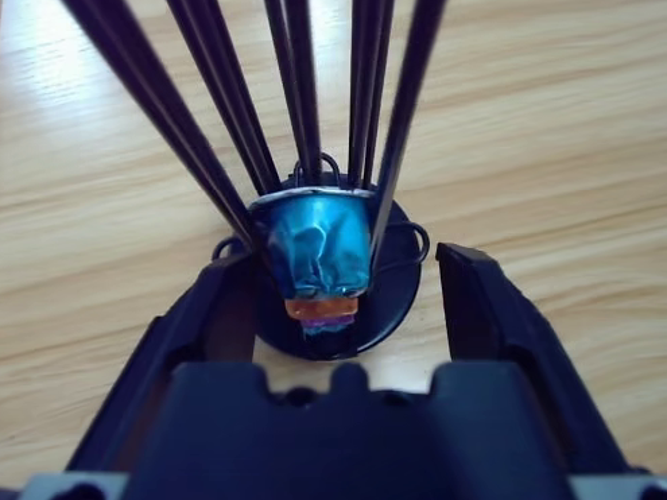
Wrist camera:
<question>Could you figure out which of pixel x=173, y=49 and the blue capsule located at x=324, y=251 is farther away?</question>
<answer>pixel x=173, y=49</answer>
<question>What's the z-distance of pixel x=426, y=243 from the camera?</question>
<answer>9.2 inches</answer>
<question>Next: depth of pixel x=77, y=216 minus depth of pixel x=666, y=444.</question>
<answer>1.8 inches</answer>
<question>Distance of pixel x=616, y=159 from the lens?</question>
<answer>9.8 inches</answer>
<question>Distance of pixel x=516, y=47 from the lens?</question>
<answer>10.7 inches</answer>
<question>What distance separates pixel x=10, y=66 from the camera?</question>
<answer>10.9 inches</answer>
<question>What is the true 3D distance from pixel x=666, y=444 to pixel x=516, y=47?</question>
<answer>10.1 inches</answer>
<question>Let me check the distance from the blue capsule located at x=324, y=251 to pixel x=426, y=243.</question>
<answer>5.7 inches</answer>
